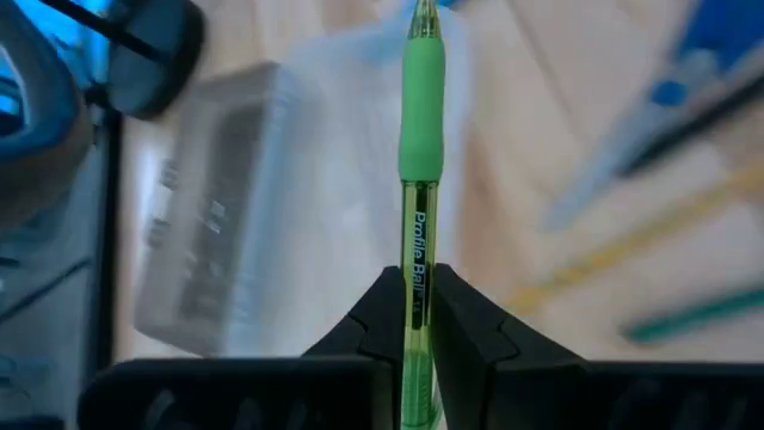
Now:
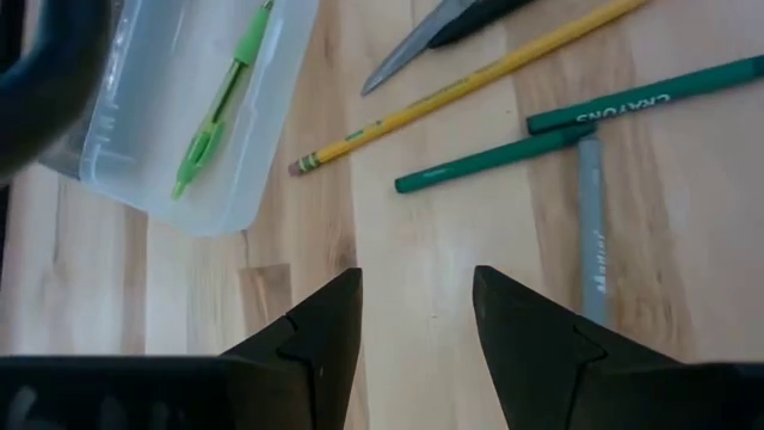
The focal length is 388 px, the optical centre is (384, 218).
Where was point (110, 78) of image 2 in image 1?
[245, 249]
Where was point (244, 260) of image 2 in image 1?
out of view
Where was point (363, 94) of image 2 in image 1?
[541, 232]
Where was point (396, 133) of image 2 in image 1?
[601, 273]
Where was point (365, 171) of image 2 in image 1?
[570, 321]
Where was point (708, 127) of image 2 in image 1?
out of view
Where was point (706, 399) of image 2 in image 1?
on the gripper
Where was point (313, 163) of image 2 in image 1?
hidden
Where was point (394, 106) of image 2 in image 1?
[587, 243]
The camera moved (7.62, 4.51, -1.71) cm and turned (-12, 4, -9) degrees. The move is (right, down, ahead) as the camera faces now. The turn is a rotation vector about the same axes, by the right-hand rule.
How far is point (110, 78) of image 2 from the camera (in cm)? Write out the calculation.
Match in image 1: (245, 249)
Lens distortion: small
Corrected for the turn = (245, 249) rotated by (12, -4, 9) degrees = (215, 142)
Shift in x = 215 - 110 = 105 px
Pixels from centre = 215 - 384 = -169 px
Depth = (focal length * move right - pixels from centre * move ahead) / shift = (388 * 7.62 - (-169) * (-1.71)) / 105 = (2956.56 - 288.99) / 105 = 2667.57 / 105 = 25.4 cm
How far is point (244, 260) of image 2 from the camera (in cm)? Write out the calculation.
Match in image 1: out of view, so can't triangulate
Depth by eye ≈ 23.5 cm
